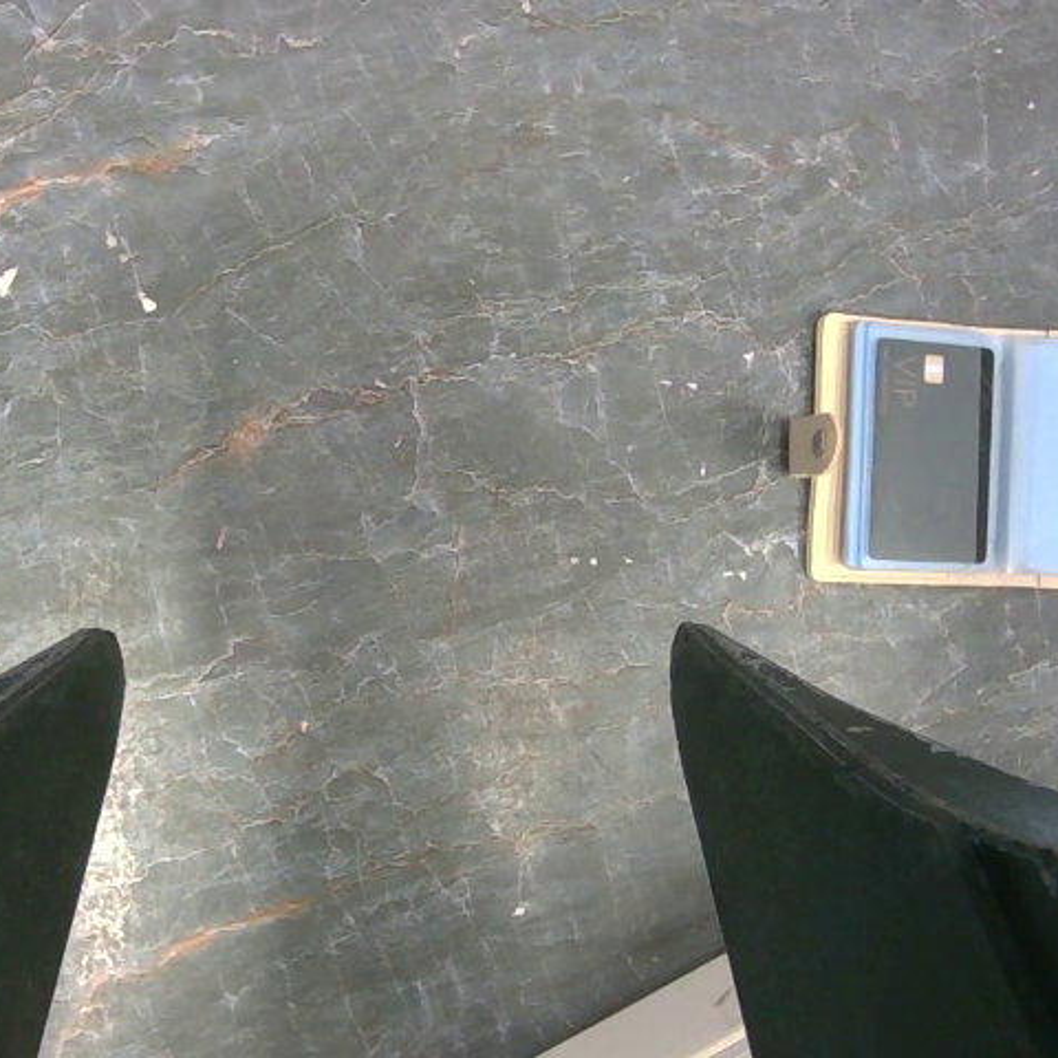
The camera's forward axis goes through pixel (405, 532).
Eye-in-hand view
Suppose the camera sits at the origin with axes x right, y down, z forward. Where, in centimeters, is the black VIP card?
(20.6, -4.2, 37.1)
